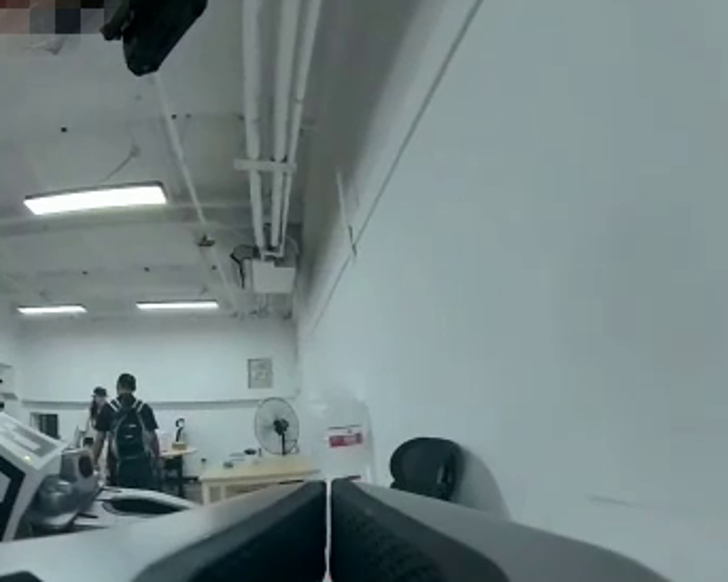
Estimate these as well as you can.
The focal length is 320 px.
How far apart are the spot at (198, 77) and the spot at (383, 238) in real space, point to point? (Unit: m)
2.00
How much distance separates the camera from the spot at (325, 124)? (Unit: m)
2.41
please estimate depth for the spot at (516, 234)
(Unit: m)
0.65
